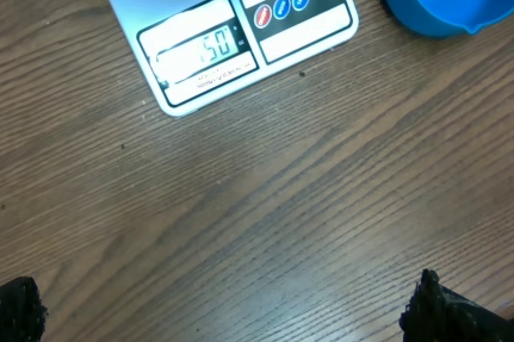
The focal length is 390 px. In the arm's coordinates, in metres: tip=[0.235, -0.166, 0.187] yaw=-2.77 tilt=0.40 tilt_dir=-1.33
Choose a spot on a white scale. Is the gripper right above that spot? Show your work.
White scale: at (224, 19)
Going straight down, the gripper lands at: (216, 193)
Gap right in the image ≈ 0.004 m
Gap up in the image ≈ 0.122 m
Image right, in the arm's axes = (cos(yaw), sin(yaw)) = (cos(-2.77), sin(-2.77)) = (-0.932, -0.363)
Image up, in the arm's axes = (-sin(yaw), cos(yaw)) = (0.363, -0.932)
Move = gap right × image right + gap up × image up = 0.004 × (-0.932, -0.363) + 0.122 × (0.363, -0.932) = (0.041, -0.115) m
Target = tip + move = (0.235, -0.166) + (0.041, -0.115) = (0.276, -0.281) m
Length of the move = √(0.041² + (-0.115)²) = 0.122 m
Lined up (within 0.02 m)? 0.122 ≥ 0.02, so no
